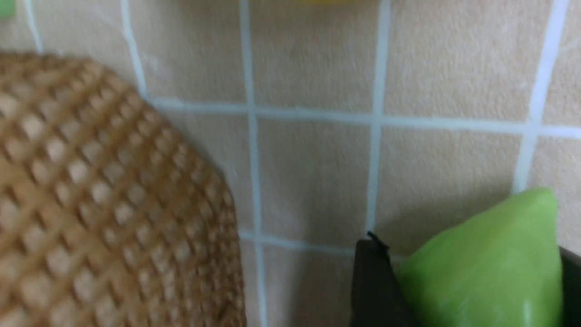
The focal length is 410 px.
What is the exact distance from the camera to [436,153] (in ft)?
0.397

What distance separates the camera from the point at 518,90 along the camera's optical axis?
0.108m

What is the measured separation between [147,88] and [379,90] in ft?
0.253

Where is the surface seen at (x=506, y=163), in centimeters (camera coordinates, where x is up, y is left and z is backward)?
(0.1, -6.0, -11.6)

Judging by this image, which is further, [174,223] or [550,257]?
[174,223]

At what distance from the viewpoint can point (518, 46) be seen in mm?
104

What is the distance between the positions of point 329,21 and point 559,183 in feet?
0.256

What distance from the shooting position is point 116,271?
0.099 meters

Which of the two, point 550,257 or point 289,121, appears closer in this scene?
point 550,257

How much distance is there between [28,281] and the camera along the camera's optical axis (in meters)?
0.083

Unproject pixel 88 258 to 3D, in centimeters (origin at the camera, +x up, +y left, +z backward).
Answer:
(-2.1, 4.7, -9.4)

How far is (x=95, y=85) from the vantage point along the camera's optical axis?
0.383 ft

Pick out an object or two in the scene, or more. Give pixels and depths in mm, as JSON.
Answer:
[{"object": "light-green ridged gourd", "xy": [489, 272], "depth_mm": 84}]

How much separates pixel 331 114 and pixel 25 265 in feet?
0.284

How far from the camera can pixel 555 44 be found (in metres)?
0.101

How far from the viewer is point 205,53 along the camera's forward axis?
0.130 m

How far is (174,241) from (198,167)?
26mm

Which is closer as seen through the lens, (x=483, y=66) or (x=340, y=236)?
(x=483, y=66)
